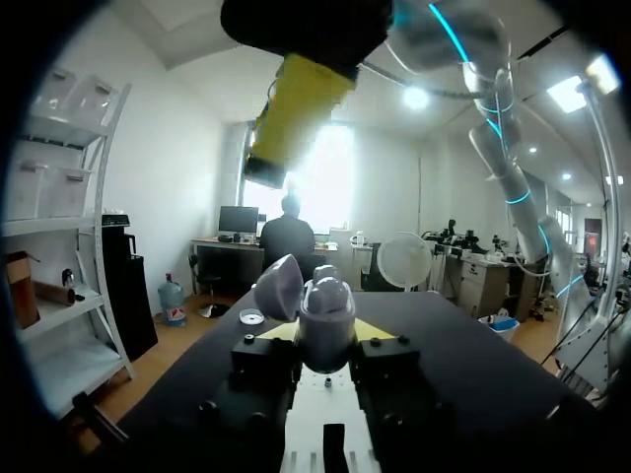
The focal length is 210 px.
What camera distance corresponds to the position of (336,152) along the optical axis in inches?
107.42

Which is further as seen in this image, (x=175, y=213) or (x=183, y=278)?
(x=183, y=278)

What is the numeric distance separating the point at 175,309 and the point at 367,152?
300.7 cm

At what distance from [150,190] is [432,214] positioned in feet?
11.40

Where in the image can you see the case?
(325,313)

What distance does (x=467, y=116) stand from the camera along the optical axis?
192.3 centimetres

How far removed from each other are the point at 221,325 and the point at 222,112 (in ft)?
9.87

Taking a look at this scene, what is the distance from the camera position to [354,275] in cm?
262.6

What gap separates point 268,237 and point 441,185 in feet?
8.26

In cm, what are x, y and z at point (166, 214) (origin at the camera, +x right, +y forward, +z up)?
(-163.3, 166.4, 27.7)

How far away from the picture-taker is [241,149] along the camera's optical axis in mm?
2713

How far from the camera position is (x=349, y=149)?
2.73 meters

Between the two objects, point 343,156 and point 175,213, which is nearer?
point 175,213

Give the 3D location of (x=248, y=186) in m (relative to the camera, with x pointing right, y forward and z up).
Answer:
(-1.113, 2.826, 0.798)

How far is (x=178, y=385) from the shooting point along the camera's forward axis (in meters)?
0.19

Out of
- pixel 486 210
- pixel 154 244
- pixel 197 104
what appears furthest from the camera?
pixel 486 210

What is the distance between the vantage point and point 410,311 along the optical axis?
53.5cm

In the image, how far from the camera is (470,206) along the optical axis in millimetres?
2508
